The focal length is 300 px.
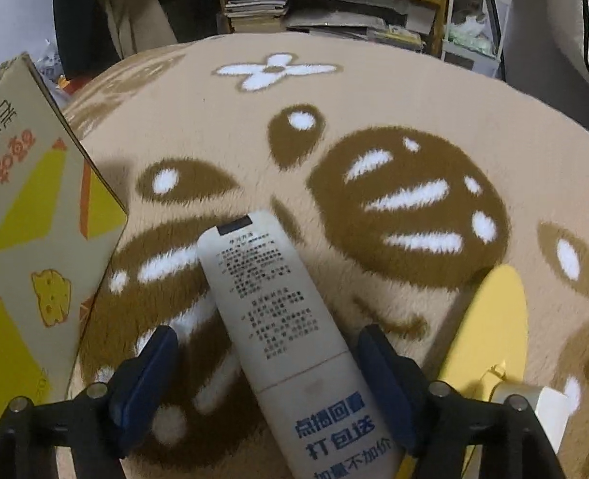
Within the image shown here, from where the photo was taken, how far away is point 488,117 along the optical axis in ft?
0.676

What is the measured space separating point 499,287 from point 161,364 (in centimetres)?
14.2

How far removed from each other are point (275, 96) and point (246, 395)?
0.198 m

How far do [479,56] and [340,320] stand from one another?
3.169ft

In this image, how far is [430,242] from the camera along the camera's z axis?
13.9 centimetres

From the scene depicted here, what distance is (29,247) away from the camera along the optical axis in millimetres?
82

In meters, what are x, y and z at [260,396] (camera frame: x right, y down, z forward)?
(-0.011, 0.054, 0.093)

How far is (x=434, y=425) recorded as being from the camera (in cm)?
6.0

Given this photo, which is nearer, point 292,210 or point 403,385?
point 403,385

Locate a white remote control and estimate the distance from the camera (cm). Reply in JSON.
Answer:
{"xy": [293, 347], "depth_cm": 9.9}

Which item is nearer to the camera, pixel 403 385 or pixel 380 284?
pixel 403 385

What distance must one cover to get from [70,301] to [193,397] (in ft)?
0.236

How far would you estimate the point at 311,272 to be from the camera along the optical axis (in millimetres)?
134

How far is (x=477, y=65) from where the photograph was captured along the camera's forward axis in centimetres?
72.7

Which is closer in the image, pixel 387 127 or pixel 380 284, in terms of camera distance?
pixel 380 284

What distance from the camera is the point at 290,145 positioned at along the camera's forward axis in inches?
6.78

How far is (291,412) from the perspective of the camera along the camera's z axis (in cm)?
8.7

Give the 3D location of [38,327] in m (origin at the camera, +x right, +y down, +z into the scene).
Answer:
(-0.105, 0.036, 0.085)
